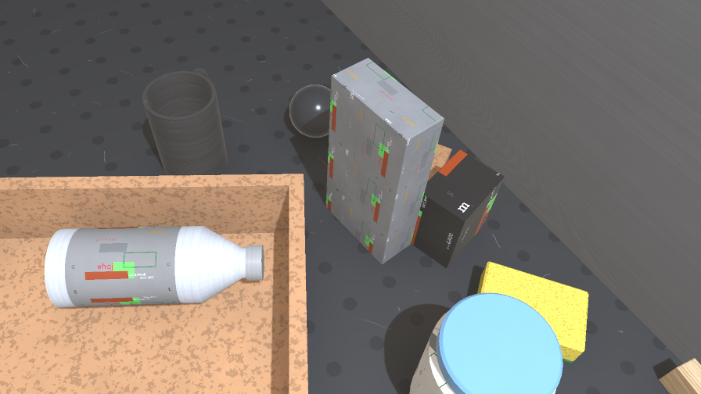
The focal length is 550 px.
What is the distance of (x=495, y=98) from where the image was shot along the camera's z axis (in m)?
0.84

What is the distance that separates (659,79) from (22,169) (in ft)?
2.22

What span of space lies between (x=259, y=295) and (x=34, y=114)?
1.130ft

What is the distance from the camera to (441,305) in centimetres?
49.3

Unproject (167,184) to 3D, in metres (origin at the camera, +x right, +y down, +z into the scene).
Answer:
(-0.155, -0.011, 0.463)

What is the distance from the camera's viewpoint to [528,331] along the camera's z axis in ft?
1.18

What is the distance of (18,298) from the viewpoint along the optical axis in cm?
46.9

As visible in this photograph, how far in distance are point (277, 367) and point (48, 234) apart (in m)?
0.25

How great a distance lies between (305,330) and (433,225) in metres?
0.16

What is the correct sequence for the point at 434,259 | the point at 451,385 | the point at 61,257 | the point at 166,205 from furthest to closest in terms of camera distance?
the point at 434,259 > the point at 166,205 > the point at 61,257 > the point at 451,385

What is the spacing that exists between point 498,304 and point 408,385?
0.12m

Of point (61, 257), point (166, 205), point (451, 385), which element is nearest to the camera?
point (451, 385)

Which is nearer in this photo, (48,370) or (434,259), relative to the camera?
(48,370)

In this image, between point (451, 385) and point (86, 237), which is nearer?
point (451, 385)

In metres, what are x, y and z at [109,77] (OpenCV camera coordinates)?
(-0.285, -0.141, 0.649)

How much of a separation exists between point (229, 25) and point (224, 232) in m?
0.33

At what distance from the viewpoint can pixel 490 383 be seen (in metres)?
0.34

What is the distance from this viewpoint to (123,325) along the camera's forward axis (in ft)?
1.51

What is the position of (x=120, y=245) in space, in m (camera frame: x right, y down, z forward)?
(-0.181, 0.038, 0.433)

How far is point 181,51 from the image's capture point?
68.7 centimetres

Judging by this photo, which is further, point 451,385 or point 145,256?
point 145,256

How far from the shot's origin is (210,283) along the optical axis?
44.2 cm

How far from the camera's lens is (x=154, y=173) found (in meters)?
0.57
